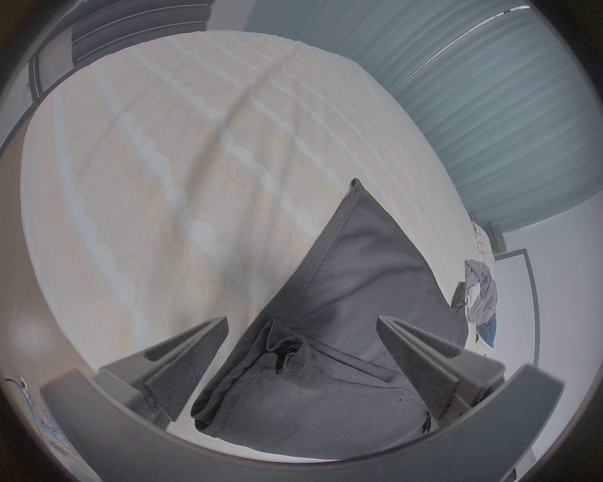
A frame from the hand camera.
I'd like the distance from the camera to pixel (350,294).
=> The distance between the camera and pixel (350,294) comes out to 15.3 centimetres.
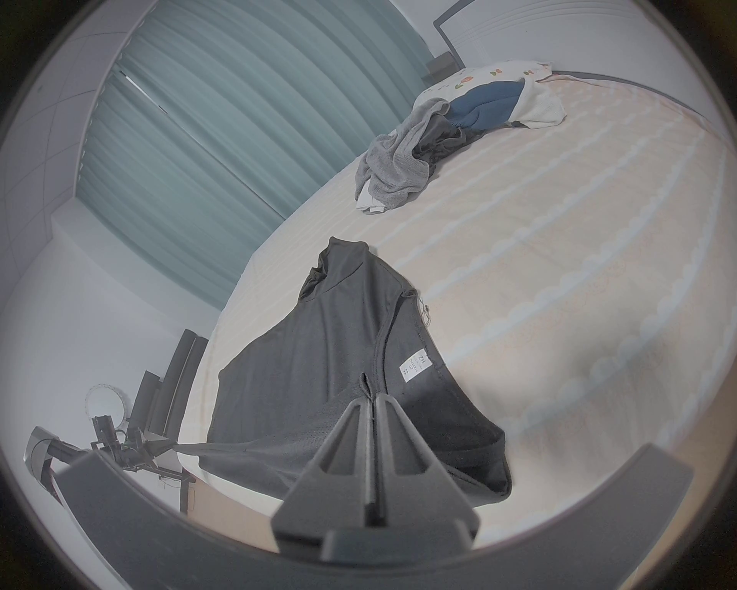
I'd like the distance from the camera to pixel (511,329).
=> The distance between the camera and pixel (511,329) comes out to 14.6 centimetres.
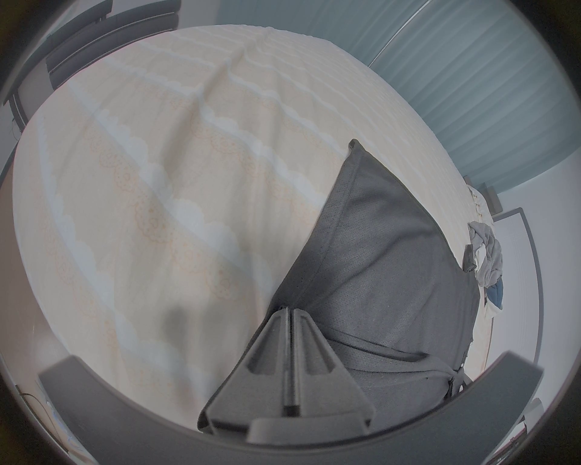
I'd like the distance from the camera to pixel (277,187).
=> The distance between the camera and pixel (277,187) comes out to 11.5 centimetres.
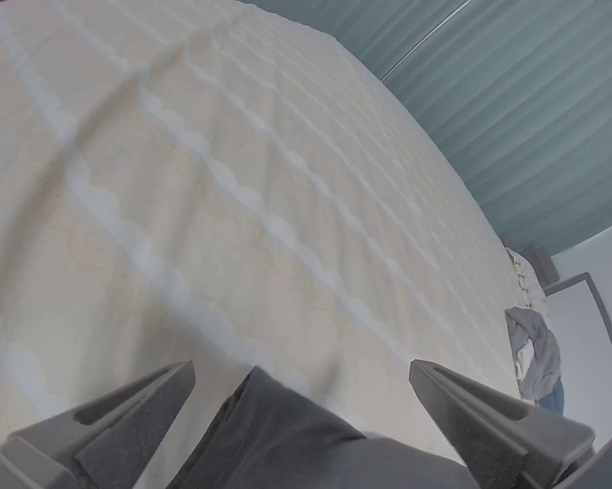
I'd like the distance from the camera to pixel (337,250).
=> The distance between the camera and pixel (337,250) comes out to 18.9 centimetres.
